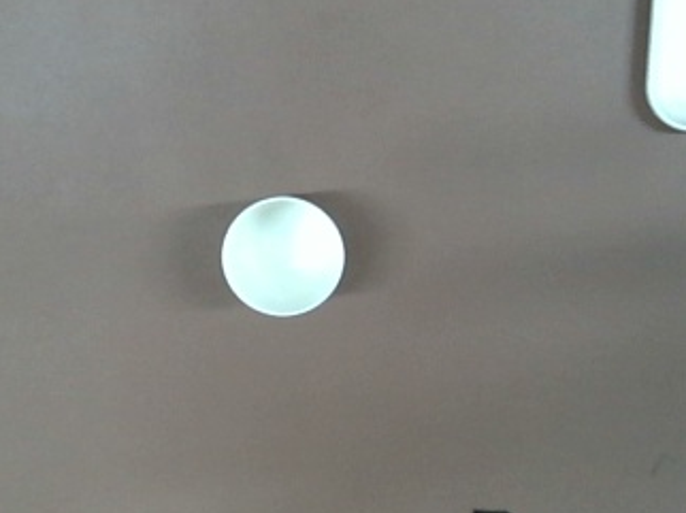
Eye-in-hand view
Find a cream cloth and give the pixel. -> No cream cloth in view
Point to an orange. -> No orange in view
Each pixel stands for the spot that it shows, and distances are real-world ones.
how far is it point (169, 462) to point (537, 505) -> 28.9 cm
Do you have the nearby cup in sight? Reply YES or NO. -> YES
